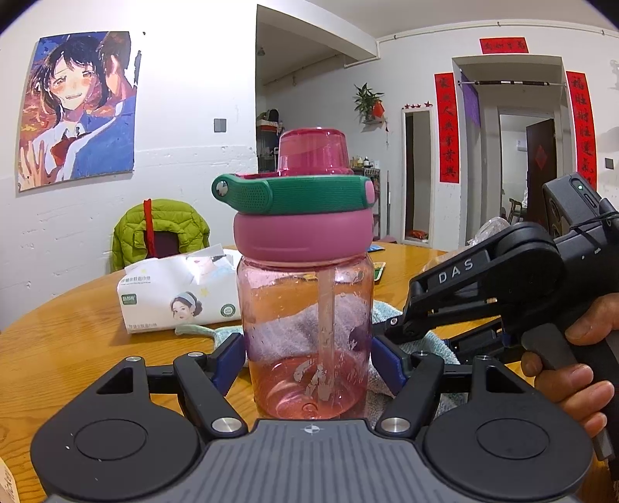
real distance the white tissue pack at pixel 174,293 to the green jacket at pixel 158,228 ... 4 feet
3D distance between pixel 294,246 and pixel 523,102 ... 13 feet
the green jacket at pixel 158,228 or the white tissue pack at pixel 174,293 farther away ... the green jacket
measured depth of pixel 172,251 ... 4 feet
nearer the camera, pixel 334,214 or pixel 504,204 ... pixel 334,214
relative depth pixel 299,91 wrt pixel 294,246 ... 10 feet
pixel 523,102 camera range ... 8 feet
